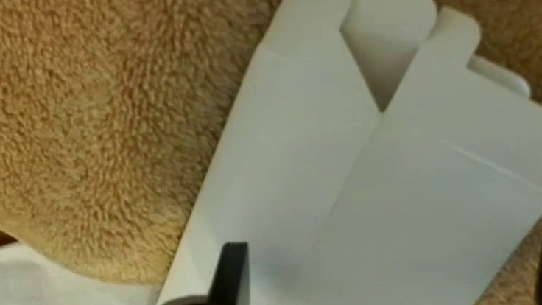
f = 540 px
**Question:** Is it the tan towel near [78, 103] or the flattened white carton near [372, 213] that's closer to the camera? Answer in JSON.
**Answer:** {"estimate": "flattened white carton"}

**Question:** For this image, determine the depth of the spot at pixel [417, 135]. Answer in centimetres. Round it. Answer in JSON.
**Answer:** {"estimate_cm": 14}

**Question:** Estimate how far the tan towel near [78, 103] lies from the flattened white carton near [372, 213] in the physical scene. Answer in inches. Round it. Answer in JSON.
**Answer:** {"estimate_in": 4}

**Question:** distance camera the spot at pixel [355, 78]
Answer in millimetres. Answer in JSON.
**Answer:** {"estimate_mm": 140}

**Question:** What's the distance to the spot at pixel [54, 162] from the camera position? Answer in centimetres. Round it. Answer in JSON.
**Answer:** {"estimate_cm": 18}

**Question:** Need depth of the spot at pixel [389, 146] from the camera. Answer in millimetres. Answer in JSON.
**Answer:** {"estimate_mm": 142}

